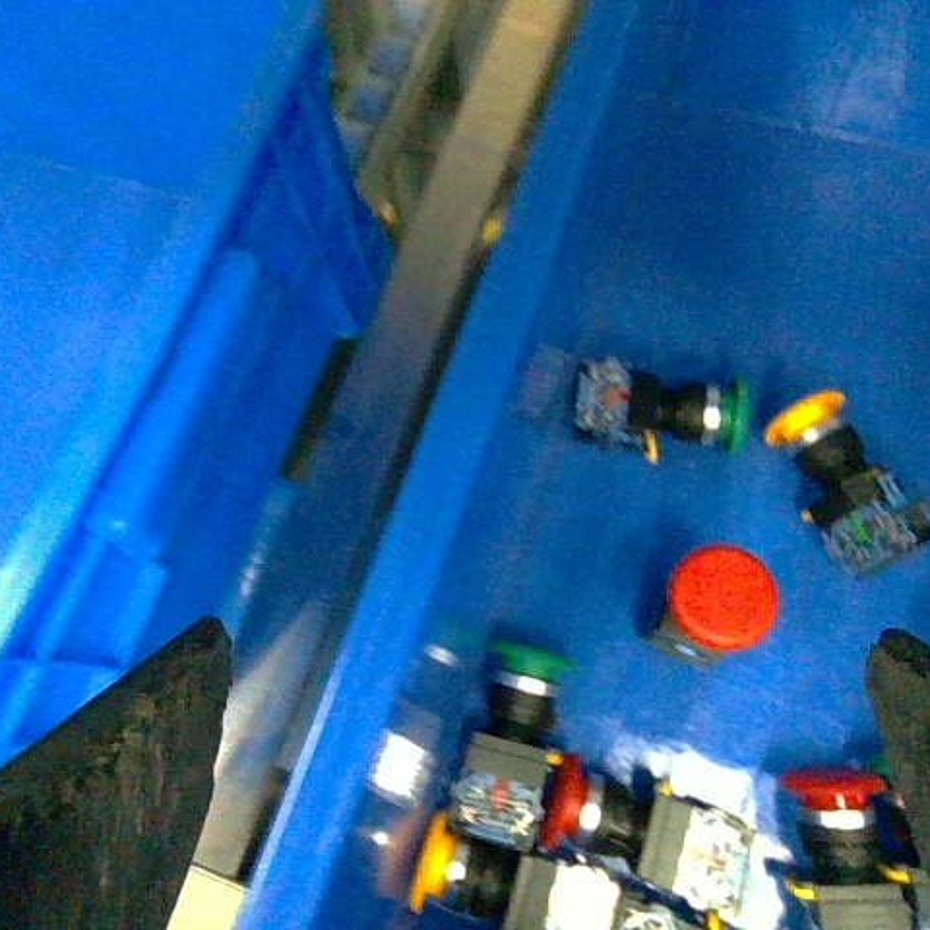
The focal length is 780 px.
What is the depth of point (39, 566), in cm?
20.5
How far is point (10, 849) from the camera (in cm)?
6.2
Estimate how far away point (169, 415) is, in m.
0.231
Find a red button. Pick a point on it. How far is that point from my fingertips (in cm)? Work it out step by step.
Where the fingertips would meet: pixel (538, 638), depth ≈ 10.2 cm
Red button: pixel (717, 595), depth ≈ 26.2 cm
Forward = object depth - fingertip depth = 26.2 - 10.2 = 16.0 cm
Right of the fingertips ≈ 7.5 cm
Down from the fingertips ≈ 1.9 cm
Total distance = √(forward² + right² + down²) = √(16.0² + 7.5² + 1.9²) = 17.8 cm
